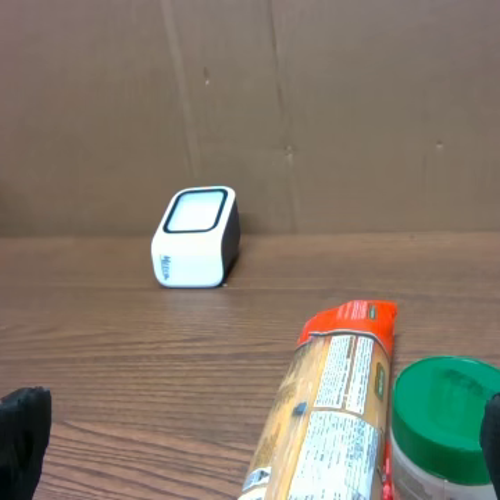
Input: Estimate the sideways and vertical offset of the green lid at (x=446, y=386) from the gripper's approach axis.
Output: right 9 centimetres and down 9 centimetres
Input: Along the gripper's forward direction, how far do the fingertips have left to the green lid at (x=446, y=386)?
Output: roughly 11 centimetres
